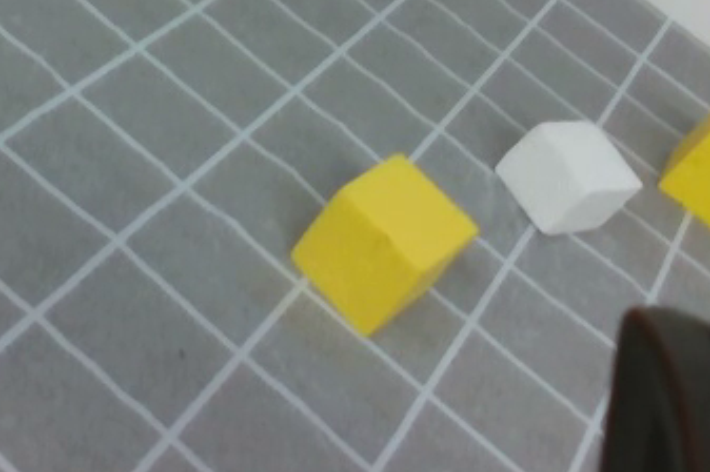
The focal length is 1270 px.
The yellow cube @ (386, 234) is roughly 1.9 inches across.
The camera sees the yellow cube @ (386, 234) at a depth of 14.7 inches.
